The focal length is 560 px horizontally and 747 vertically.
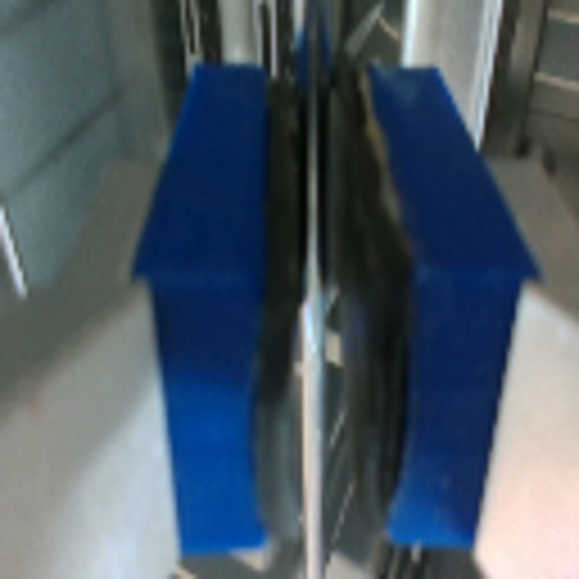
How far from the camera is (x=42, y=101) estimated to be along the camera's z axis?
14.1cm

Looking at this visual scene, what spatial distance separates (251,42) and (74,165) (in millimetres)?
57

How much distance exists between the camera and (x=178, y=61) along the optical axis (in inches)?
7.01

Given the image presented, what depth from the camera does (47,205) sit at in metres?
0.147

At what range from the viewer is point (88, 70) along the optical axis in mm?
149

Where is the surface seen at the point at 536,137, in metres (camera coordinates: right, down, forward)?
(0.119, -0.054, 0.272)

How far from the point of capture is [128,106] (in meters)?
0.163

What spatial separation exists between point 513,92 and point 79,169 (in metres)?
0.205

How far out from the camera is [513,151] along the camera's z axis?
0.852ft

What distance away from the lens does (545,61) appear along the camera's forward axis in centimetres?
29.1

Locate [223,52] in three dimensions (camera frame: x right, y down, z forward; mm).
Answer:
(-20, -54, 172)

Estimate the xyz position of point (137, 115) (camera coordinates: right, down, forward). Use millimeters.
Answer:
(-45, -39, 167)

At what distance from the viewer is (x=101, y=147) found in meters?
0.159

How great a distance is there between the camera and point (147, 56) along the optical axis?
16.5 cm

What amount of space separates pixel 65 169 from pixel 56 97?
0.014m
